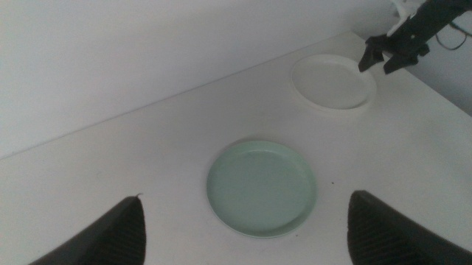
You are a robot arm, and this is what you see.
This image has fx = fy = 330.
Question: how wide would u say the mint green bowl is
(in cm) Use a full sentence.
Answer: Side to side, the width of the mint green bowl is about 19 centimetres.

Question: How far is the mint green bowl from where the picture was taken, in cm? Use a full sentence.
Answer: The distance between the camera and the mint green bowl comes out to 59 centimetres.

